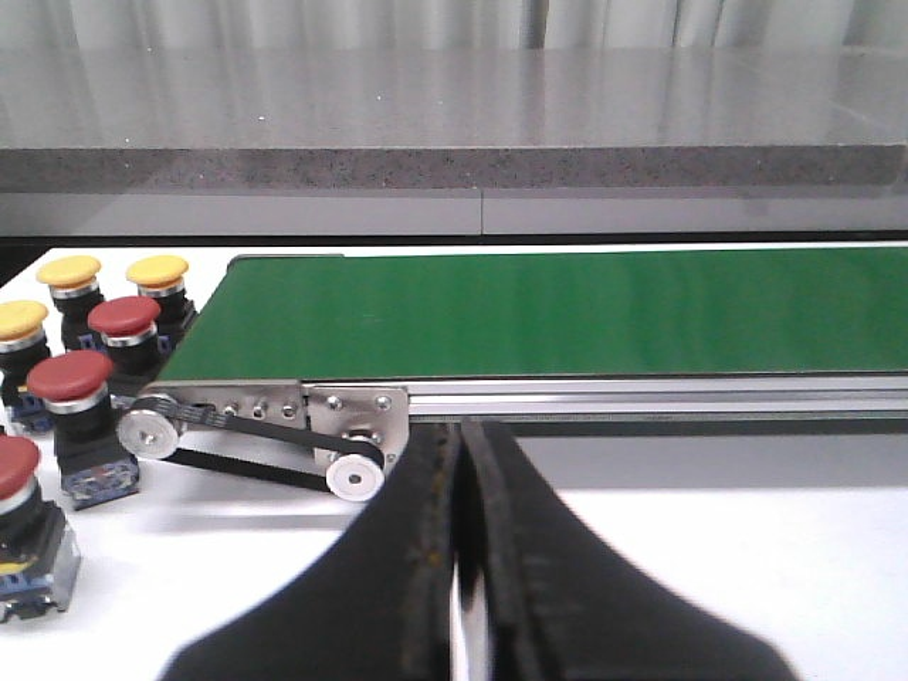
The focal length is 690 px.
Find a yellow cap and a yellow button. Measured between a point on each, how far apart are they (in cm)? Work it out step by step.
Yellow cap: pixel (67, 273), depth ≈ 44.7 cm
Yellow button: pixel (162, 270), depth ≈ 45.1 cm
Gap in the image plane ≈ 5.9 cm
Depth gap = 45.1 − 44.7 = 0.4 cm
Straight-line distance = √(gap in the image plane² + depth gap²) = √(5.9² + 0.4²) = 5.9 cm
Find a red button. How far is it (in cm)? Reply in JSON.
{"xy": [67, 376], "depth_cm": 33.9}
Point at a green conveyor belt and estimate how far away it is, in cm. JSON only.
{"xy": [792, 311], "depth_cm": 39.6}
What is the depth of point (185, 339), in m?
0.382
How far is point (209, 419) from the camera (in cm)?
32.6
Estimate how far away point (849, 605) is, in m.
0.309
